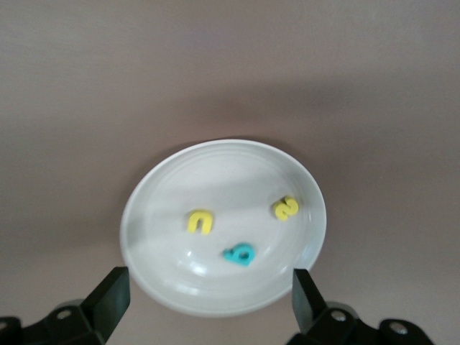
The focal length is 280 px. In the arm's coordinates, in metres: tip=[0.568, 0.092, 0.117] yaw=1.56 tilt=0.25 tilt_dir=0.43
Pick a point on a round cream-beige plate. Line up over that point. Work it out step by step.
Round cream-beige plate: at (231, 172)
Where the gripper would land: (206, 194)
Offset right in the picture ≈ 0.025 m
Offset up in the picture ≈ 0.021 m
Picture right, in the arm's axes = (cos(yaw), sin(yaw)) = (cos(1.56), sin(1.56)) = (0.011, 1.000)
Picture up, in the arm's axes = (-sin(yaw), cos(yaw)) = (-1.000, 0.011)
Move = offset right · picture right + offset up · picture up = 0.025 · (0.011, 1.000) + 0.021 · (-1.000, 0.011) = (-0.021, 0.025) m
Goal = tip + move = (0.568, 0.092) + (-0.021, 0.025) = (0.547, 0.117) m
Distance to move = √((-0.021)² + 0.025²) = 0.033 m
Lined up before moving (within 0.02 m)? 0.033 ≥ 0.02, so no
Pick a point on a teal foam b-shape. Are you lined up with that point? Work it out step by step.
Teal foam b-shape: at (239, 254)
Where the gripper would land: (206, 194)
Offset right in the picture ≈ 0.034 m
Offset up in the picture ≈ -0.076 m
Picture right, in the arm's axes = (cos(yaw), sin(yaw)) = (cos(1.56), sin(1.56)) = (0.011, 1.000)
Picture up, in the arm's axes = (-sin(yaw), cos(yaw)) = (-1.000, 0.011)
Move = offset right · picture right + offset up · picture up = 0.034 · (0.011, 1.000) + (-0.076) · (-1.000, 0.011) = (0.076, 0.033) m
Goal = tip + move = (0.568, 0.092) + (0.076, 0.033) = (0.644, 0.125) m
Distance to move = √(0.076² + 0.033²) = 0.083 m
Lined up (within 0.02 m)? 0.083 ≥ 0.02, so no
